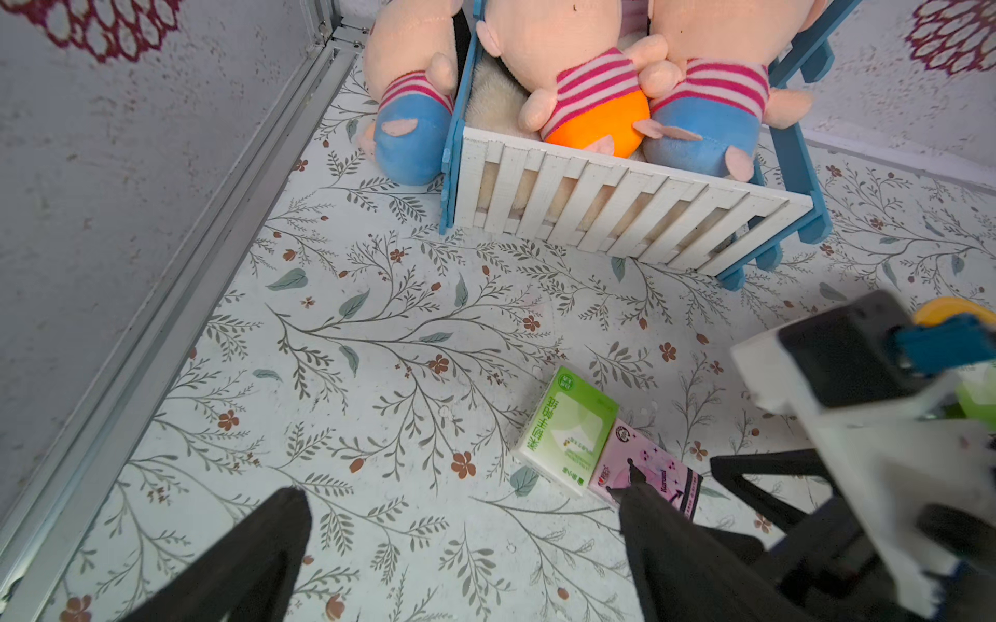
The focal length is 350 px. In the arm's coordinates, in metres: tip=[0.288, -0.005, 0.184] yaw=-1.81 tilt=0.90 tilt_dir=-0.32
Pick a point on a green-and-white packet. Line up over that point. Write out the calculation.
Green-and-white packet: at (566, 430)
Spot straight below the gripper: (451, 487)
Error right in the image ≈ 0.078 m
Error up in the image ≈ 0.034 m
Image right, in the arm's axes = (cos(yaw), sin(yaw)) = (cos(-1.81), sin(-1.81)) = (-0.237, -0.972)
Image up, in the arm's axes = (-sin(yaw), cos(yaw)) = (0.972, -0.237)
Move = error right * image right + error up * image up = 0.078 * (-0.237, -0.972) + 0.034 * (0.972, -0.237) = (0.015, -0.084) m
Target = tip + move = (0.288, -0.005) + (0.015, -0.084) = (0.303, -0.089) m
Distance to move = sqrt(0.015^2 + (-0.084)^2) = 0.085 m
Lined up before moving (within 0.02 m)? 0.085 >= 0.02, so no
